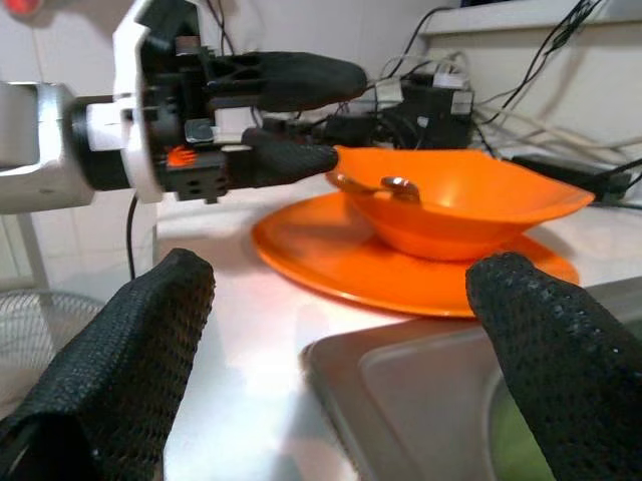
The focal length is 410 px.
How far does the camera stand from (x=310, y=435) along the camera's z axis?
16.4 cm

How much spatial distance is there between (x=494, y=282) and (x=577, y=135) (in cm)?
58.1

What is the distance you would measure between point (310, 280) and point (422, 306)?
0.223ft

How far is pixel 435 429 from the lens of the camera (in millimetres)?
168

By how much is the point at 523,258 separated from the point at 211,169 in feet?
0.479

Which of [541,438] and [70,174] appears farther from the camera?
[70,174]

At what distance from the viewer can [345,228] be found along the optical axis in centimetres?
34.6

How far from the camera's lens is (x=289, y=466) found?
15.1cm

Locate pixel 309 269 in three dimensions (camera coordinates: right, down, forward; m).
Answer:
(-0.008, 0.022, 0.276)

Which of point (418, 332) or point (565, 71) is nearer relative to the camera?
point (418, 332)

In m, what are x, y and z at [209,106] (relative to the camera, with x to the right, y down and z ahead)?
(-0.054, -0.063, 0.192)

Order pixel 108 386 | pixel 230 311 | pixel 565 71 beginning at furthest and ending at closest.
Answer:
pixel 565 71 > pixel 230 311 > pixel 108 386

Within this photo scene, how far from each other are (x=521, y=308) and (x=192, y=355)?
0.068 metres

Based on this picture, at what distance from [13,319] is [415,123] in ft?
2.591

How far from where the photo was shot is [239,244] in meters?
0.326

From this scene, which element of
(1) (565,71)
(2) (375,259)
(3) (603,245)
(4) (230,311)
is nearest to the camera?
(4) (230,311)

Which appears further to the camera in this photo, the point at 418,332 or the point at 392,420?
the point at 418,332

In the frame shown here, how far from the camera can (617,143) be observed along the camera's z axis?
49.6 cm

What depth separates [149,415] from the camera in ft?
0.218

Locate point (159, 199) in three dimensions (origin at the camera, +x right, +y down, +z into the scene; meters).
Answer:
(-0.083, -0.019, 0.208)

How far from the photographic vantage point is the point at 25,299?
0.728 meters

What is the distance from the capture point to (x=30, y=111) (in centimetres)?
18.8

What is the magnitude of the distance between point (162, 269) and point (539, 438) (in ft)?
0.266
